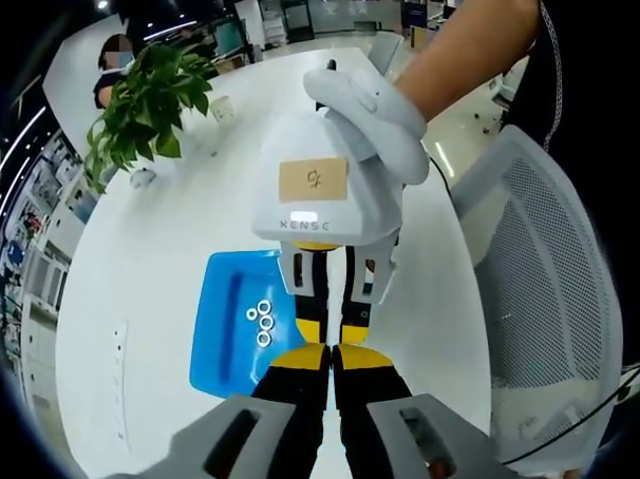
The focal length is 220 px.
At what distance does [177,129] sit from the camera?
367mm

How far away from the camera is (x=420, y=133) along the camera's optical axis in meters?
0.069

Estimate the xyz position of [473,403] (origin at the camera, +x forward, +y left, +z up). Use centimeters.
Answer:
(15.7, -17.4, -18.9)

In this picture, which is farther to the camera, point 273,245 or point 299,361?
point 273,245

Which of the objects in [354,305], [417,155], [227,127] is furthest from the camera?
[227,127]

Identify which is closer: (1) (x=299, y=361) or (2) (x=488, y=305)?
(1) (x=299, y=361)

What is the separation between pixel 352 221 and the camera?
0.252ft

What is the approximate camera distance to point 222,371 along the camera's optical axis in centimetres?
22.1

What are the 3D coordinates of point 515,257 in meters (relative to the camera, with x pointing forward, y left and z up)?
(0.227, -0.279, -0.025)

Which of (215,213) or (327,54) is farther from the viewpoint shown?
(327,54)

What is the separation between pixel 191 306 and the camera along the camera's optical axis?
0.921 ft

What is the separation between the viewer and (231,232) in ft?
1.113

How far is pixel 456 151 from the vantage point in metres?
1.412

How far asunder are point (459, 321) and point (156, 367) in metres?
0.432

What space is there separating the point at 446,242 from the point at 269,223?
0.270 m

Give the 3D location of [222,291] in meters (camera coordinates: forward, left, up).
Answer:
(0.263, 0.127, -0.067)

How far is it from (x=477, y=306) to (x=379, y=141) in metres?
0.259

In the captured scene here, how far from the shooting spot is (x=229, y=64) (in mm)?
1942

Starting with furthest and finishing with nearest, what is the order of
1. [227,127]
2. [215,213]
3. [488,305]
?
1. [227,127]
2. [215,213]
3. [488,305]

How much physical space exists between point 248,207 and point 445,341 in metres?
0.350

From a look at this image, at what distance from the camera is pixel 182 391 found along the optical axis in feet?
0.695

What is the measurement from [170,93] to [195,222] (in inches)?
11.35

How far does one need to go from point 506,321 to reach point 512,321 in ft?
0.046
